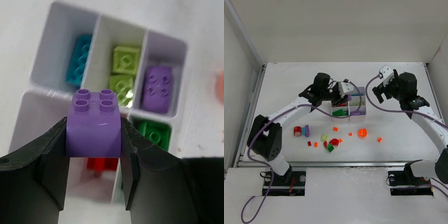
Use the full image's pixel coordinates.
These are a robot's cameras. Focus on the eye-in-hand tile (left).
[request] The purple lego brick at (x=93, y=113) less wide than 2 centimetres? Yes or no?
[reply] no
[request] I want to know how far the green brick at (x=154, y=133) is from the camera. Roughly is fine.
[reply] 0.24 metres
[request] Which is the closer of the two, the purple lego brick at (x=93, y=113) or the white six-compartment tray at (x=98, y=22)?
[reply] the purple lego brick
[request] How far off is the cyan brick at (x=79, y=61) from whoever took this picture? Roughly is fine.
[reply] 0.27 metres
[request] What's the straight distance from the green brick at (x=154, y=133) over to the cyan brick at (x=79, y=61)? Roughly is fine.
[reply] 0.13 metres
